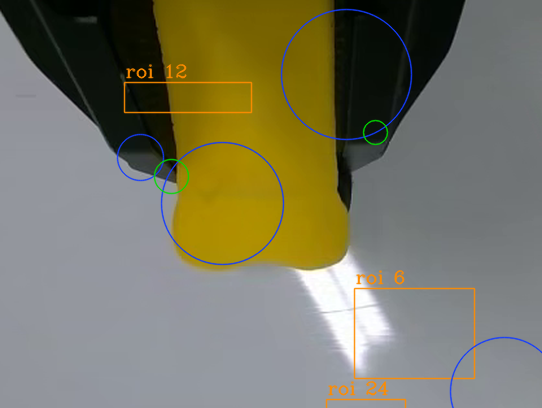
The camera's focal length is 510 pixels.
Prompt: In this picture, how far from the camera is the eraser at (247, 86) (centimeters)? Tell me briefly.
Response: Depth: 7.7 cm.

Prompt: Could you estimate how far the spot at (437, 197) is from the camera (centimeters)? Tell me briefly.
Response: Somewhere near 12.0 cm.

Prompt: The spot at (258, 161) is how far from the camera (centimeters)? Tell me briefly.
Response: 8.4 cm from the camera.

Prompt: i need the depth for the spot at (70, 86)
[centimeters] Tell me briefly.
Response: Around 7.0 cm.

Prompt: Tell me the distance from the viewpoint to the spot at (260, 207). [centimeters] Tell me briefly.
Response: About 8.9 cm.

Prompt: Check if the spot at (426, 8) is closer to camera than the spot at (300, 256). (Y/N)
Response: Y

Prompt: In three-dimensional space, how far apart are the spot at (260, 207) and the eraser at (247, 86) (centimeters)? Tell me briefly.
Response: Straight line: 2.1 cm.

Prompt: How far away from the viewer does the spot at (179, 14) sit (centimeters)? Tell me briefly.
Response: The depth is 7.4 cm.

